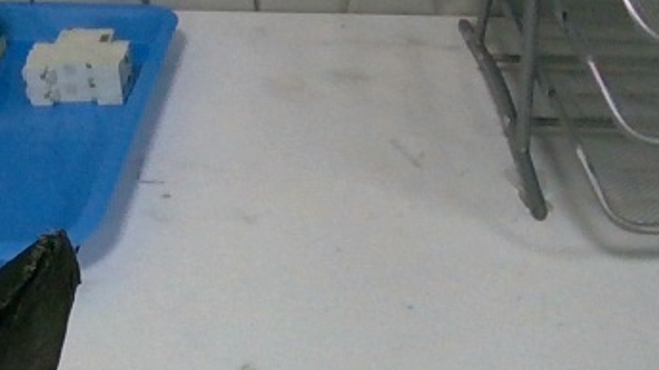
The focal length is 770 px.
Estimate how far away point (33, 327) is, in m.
0.087
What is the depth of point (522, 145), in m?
0.543
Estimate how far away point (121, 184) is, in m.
0.528
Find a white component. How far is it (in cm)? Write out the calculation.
Location: (85, 65)
Opposite edges: (23, 68), (128, 65)
Apparent span = √((128 − 23)² + (68 − 65)²) = 105 px
Physical span ≈ 8.2 cm
Distance = focal length × physical span / apparent span = 770 × 8.2 / 105 = 60.1 cm
